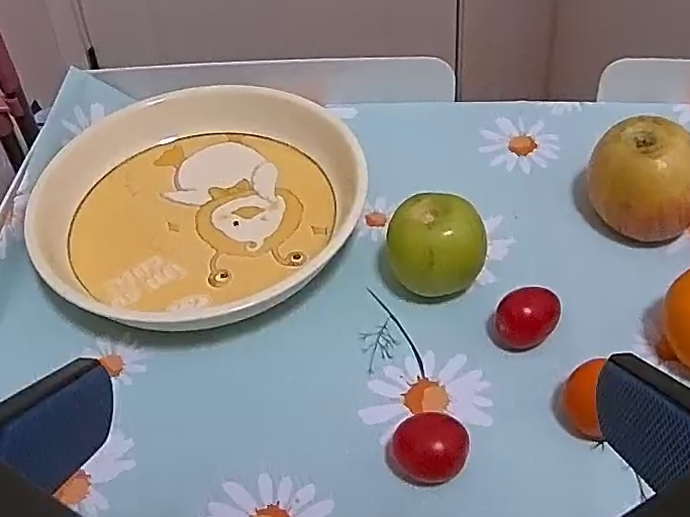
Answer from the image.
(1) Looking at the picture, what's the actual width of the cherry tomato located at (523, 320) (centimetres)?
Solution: approximately 3.3 cm
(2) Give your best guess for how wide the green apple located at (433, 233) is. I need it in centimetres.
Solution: approximately 5.1 cm
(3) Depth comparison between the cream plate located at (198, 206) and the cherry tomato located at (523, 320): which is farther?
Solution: the cream plate
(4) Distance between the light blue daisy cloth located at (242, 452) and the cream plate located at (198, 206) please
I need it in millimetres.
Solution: approximately 171 mm
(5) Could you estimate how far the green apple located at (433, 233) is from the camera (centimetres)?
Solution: approximately 37.7 cm
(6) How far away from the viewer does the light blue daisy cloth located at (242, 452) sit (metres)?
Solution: approximately 0.336 m
